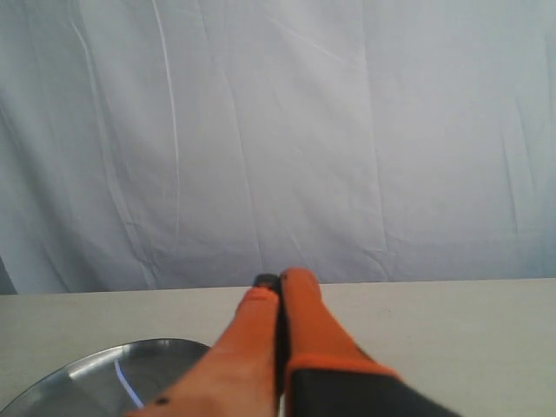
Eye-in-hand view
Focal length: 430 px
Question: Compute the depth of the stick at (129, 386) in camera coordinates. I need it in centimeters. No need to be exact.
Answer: The estimated depth of the stick at (129, 386) from the camera is 51 centimeters.

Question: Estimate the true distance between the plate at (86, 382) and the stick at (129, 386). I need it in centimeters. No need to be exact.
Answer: Measured in 3D, the distance from the plate at (86, 382) to the stick at (129, 386) is 6 centimeters.

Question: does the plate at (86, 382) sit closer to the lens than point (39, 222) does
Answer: yes

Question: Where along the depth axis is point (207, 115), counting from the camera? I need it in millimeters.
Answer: From the lens, point (207, 115) is about 844 millimeters away.

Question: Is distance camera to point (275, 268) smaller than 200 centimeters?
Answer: yes

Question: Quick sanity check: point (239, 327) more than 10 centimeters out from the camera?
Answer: no

